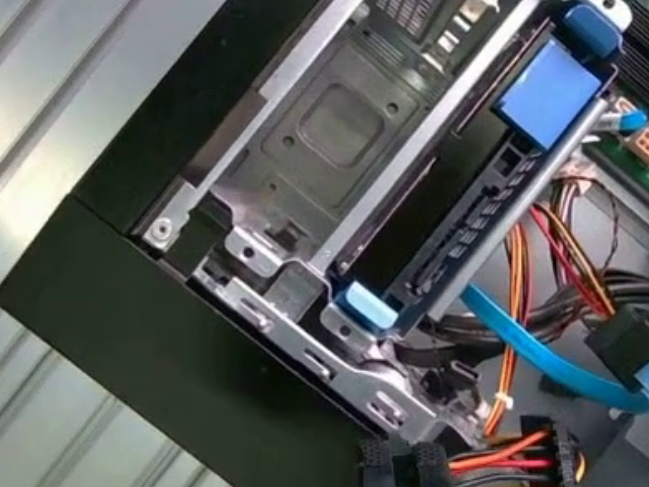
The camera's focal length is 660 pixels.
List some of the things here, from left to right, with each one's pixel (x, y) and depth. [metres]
1. silver metal bracket: [261, 256]; 0.190 m
2. silver metal bracket: [336, 319]; 0.192 m
3. silver metal bracket: [380, 393]; 0.183 m

